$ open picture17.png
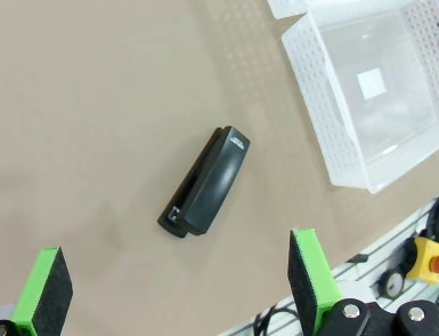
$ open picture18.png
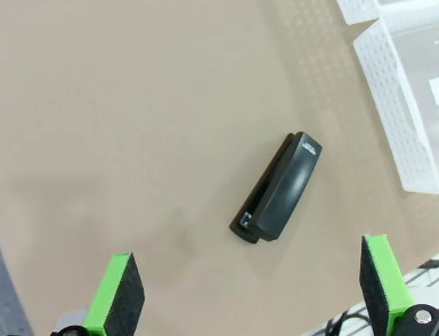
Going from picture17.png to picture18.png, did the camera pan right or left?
left
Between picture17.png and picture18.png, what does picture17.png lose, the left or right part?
left
